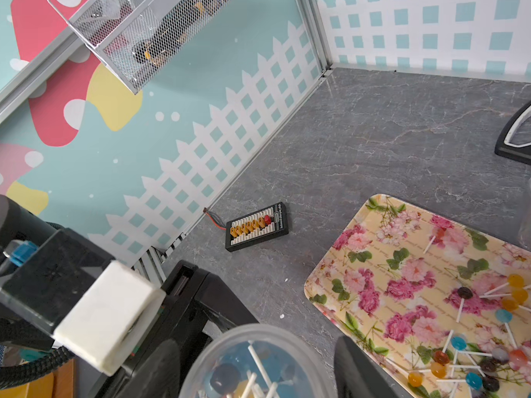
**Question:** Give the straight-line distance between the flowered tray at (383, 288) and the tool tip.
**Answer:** Something like 34.7 cm.

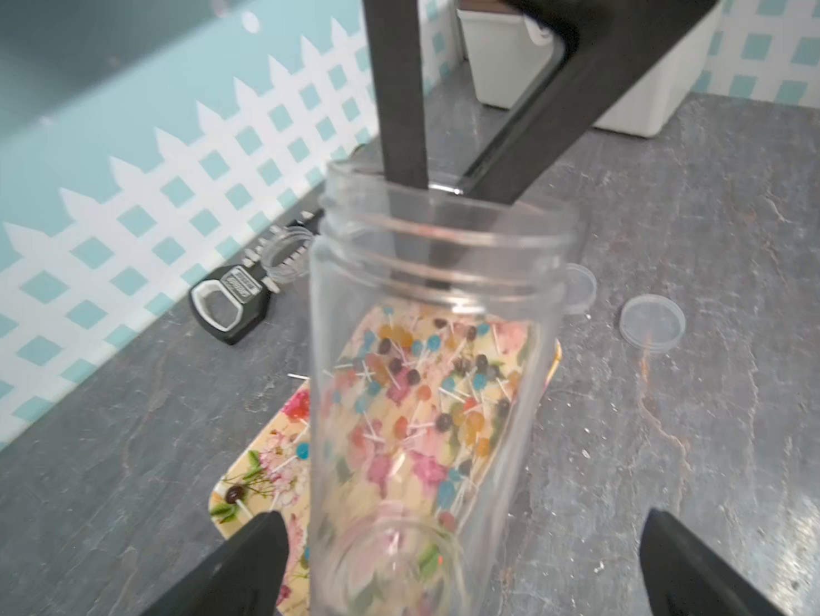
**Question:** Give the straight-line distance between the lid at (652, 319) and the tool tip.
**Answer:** Something like 32.6 cm.

